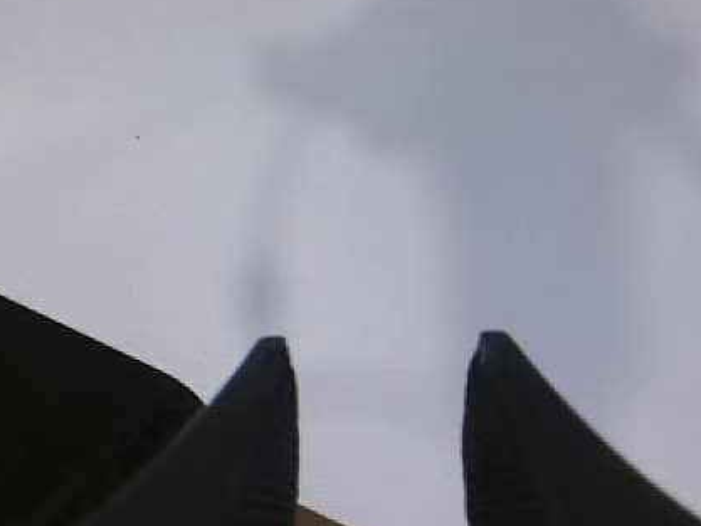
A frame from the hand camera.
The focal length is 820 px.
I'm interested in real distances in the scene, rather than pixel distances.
[request] Distance of the spot at <180, 173> relative to the spot at <79, 315>? Answer in a sentence.
[reply] I'd say 0.070 metres.
[request] Distance of the spot at <392, 210> relative to the spot at <367, 306>? Answer in a sentence.
[reply] I'd say 0.041 metres.
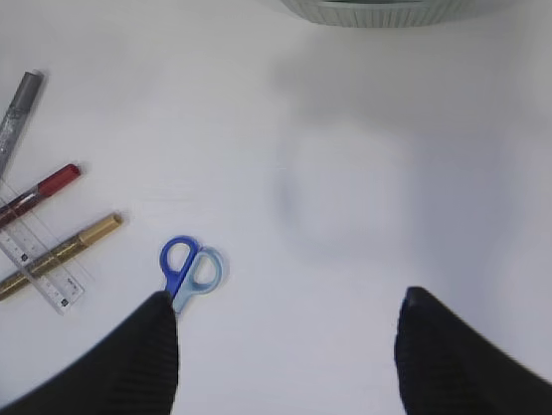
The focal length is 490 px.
[request] Distance of the spot at <87, 308> relative to the spot at <224, 337>? Answer in a sentence.
[reply] I'd say 0.120 metres.
[request] Distance of the spot at <383, 381> relative to the spot at <537, 27>? Answer in a sentence.
[reply] I'd say 0.275 metres.
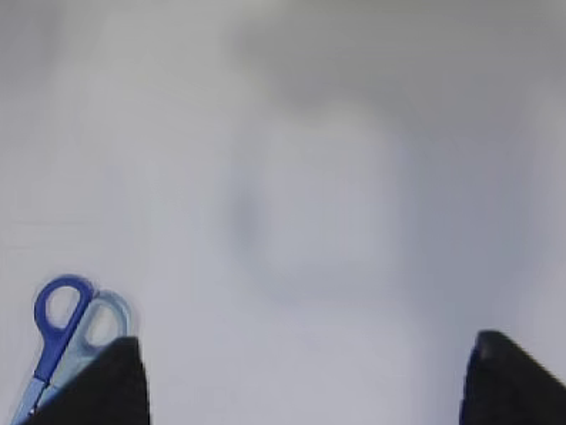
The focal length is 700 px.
[request] Distance of the spot at <300, 90> relative to the spot at <399, 216>? Answer in a sentence.
[reply] I'd say 0.085 metres.
[request] Distance of the spot at <234, 174> relative to the spot at <295, 94>? Answer in a sentence.
[reply] I'd say 0.053 metres.
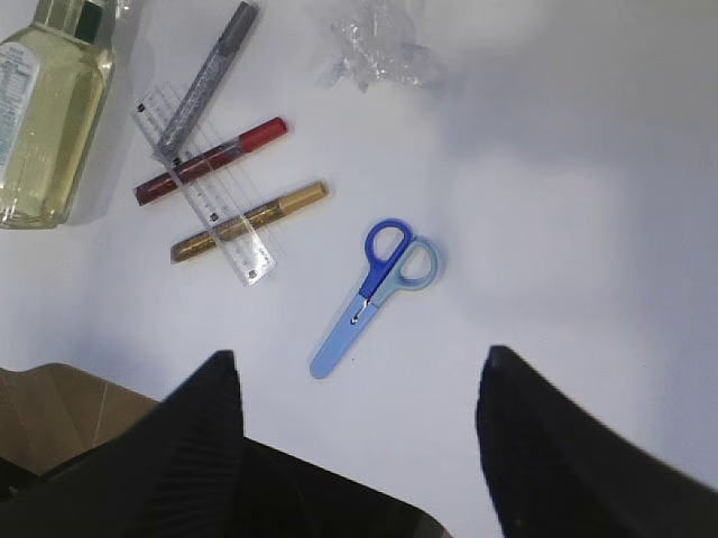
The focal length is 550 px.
[request] Distance of the spot at <47, 441> relative to the spot at <462, 142>? Answer in a sentence.
[reply] I'd say 1.520 metres.
[request] Distance of the spot at <265, 404> relative to the spot at <121, 81>? Answer in a sentence.
[reply] I'd say 0.274 metres.
